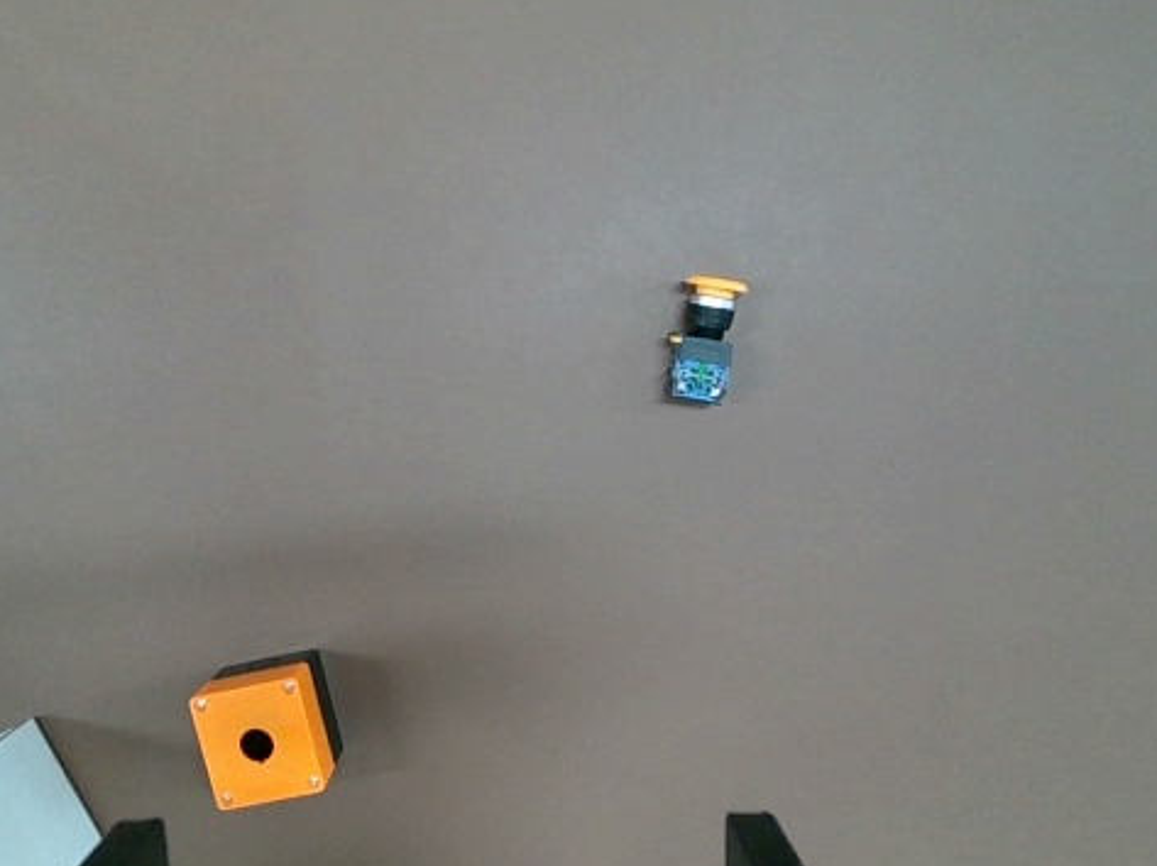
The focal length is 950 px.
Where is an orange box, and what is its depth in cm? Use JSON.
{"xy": [267, 730], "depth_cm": 59.3}
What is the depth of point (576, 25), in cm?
58.8
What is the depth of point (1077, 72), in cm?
58.2
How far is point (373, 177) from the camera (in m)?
0.607
